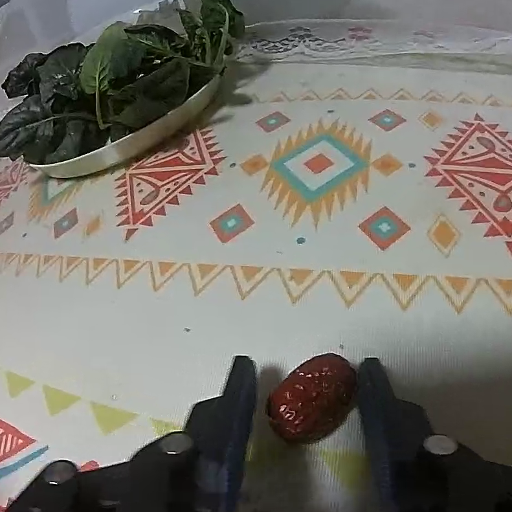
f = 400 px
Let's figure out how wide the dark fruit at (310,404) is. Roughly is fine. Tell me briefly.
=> Maybe 31 millimetres.
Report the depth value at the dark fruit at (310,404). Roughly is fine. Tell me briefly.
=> Looks like 112 millimetres.
